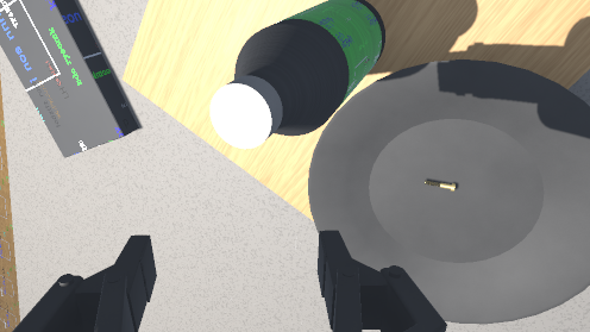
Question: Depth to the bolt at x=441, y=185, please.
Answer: Along the camera's viewing axis, the bolt at x=441, y=185 is 0.37 metres out.

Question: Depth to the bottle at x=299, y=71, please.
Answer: Along the camera's viewing axis, the bottle at x=299, y=71 is 0.22 metres out.

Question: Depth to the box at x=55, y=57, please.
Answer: Along the camera's viewing axis, the box at x=55, y=57 is 0.43 metres out.

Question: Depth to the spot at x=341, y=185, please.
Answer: Along the camera's viewing axis, the spot at x=341, y=185 is 0.40 metres out.

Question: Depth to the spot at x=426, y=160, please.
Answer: Along the camera's viewing axis, the spot at x=426, y=160 is 0.37 metres out.

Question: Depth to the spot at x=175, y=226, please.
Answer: Along the camera's viewing axis, the spot at x=175, y=226 is 0.50 metres out.

